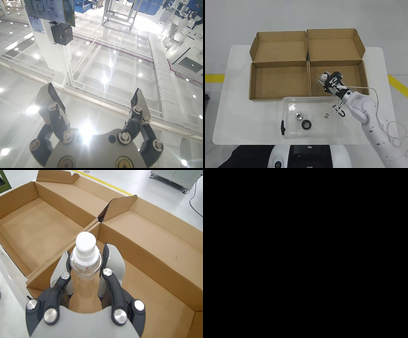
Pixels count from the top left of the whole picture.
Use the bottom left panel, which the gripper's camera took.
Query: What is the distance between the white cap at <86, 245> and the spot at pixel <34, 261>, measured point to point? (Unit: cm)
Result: Around 22.4 centimetres.
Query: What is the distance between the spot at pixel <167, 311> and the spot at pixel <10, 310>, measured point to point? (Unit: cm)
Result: Around 35.7 centimetres.
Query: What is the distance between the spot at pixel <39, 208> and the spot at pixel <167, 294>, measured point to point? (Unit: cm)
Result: Around 49.6 centimetres.
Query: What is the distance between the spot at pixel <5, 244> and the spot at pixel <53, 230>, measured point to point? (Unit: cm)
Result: Around 13.3 centimetres.
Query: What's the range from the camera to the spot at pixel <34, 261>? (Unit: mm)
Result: About 227 millimetres.
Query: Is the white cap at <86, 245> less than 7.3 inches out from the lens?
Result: Yep
